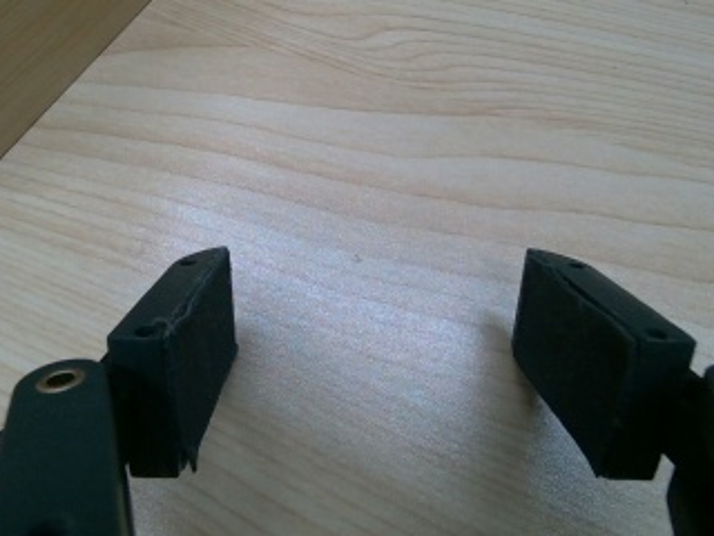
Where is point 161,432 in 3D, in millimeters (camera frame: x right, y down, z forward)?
(-27, 23, 66)

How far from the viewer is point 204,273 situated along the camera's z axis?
8.1 centimetres

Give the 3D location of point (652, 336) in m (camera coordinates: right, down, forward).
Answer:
(0.039, 0.009, 0.066)

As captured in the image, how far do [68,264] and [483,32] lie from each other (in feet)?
0.471

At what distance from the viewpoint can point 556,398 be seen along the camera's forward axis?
7.9cm

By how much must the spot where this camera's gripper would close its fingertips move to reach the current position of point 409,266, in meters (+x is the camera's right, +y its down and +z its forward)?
(0.009, -0.007, 0.004)

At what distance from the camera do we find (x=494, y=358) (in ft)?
0.351

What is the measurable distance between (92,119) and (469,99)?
0.363 feet

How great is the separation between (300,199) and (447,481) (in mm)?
74

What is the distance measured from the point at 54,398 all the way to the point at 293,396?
0.050 metres

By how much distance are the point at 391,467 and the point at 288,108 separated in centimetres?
10.1

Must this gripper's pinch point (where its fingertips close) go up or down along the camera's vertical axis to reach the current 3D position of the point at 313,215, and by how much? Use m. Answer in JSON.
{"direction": "up", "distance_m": 0.020}

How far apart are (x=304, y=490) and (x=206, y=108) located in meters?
0.107

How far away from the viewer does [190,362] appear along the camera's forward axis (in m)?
0.071

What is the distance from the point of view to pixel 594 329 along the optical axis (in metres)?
0.070

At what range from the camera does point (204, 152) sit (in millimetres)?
132

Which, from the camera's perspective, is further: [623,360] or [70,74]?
[70,74]

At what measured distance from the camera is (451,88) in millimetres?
148

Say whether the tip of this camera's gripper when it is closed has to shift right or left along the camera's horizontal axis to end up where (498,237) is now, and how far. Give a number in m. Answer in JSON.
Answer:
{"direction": "right", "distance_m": 0.031}

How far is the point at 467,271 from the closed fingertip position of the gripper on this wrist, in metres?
0.023

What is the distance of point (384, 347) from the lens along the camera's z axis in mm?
107

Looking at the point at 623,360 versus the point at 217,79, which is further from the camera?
the point at 217,79

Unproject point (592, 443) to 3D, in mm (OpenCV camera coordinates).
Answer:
(33, 25, 70)

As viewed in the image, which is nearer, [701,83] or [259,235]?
[259,235]

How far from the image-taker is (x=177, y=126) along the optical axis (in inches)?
5.38

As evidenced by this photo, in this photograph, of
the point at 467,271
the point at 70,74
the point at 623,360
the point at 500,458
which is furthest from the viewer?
the point at 70,74

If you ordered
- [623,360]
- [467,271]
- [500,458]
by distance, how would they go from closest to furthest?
[623,360] < [500,458] < [467,271]
